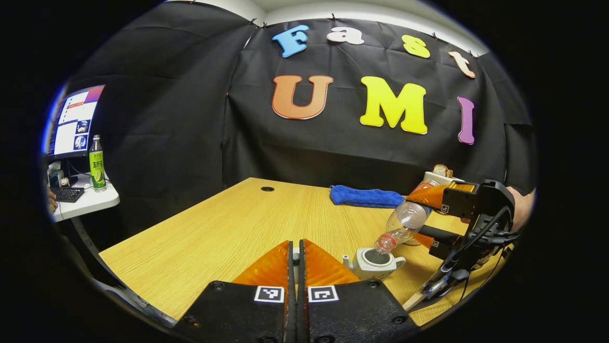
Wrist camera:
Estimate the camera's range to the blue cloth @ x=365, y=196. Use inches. Close to 23.0 in.
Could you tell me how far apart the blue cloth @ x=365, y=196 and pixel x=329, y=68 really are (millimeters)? ~760 mm
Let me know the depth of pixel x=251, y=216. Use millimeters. 380 mm from the camera.
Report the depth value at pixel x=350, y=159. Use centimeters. Looks like 72.5 cm.
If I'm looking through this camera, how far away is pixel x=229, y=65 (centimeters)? 71.7 cm.
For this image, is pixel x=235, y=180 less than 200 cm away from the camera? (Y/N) Y
